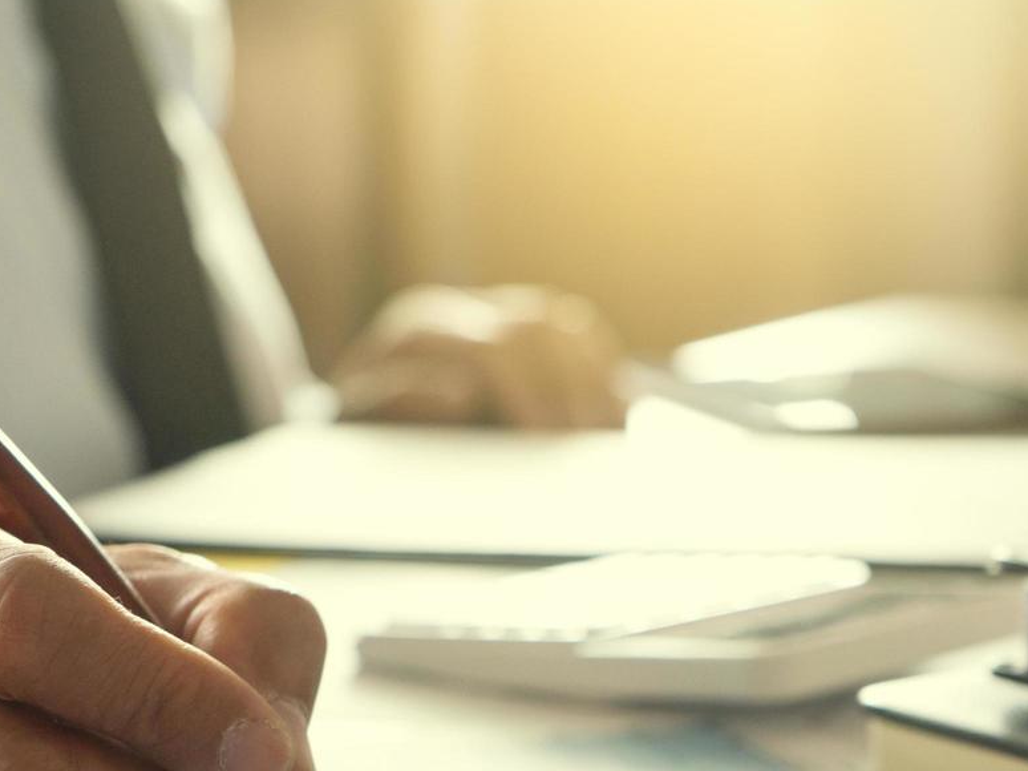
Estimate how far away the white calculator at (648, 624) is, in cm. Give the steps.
Opposite edges: (361, 632), (1013, 632)
Actual size ≈ 23.2 cm
Size in the image = 1013 − 361 = 652 px
Focal length ≈ 1790 px
Distance = focal length × actual size / size in the image = 1790 × 23.2 / 652 = 63.7 cm
